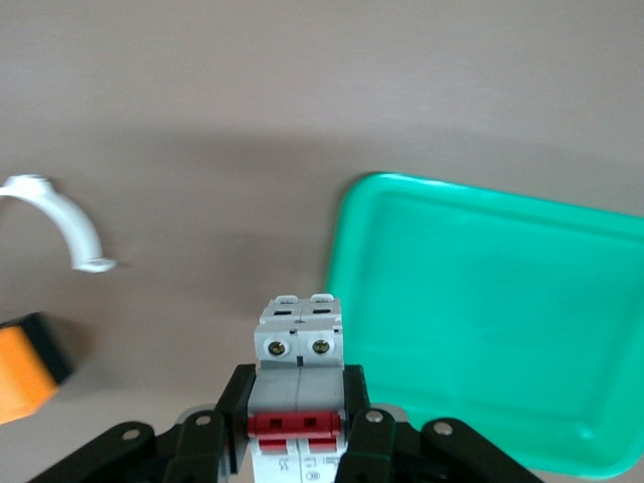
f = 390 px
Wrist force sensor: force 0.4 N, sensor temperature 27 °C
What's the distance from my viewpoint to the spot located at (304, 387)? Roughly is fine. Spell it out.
Fourteen centimetres.
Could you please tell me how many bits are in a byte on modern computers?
Eight bits
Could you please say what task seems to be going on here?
Picking up or placing a circuit breaker
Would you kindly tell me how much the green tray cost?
I can't tell the green tray's price from a photo.
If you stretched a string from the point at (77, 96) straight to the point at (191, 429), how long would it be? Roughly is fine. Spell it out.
Thirty-four centimetres.
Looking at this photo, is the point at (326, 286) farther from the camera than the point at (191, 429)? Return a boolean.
True
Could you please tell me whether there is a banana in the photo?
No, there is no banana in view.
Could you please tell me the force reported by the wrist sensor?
The wrist sensor reports a force of 0.4 N.
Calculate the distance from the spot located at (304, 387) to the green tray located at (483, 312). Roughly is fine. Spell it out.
Twenty-eight centimetres.
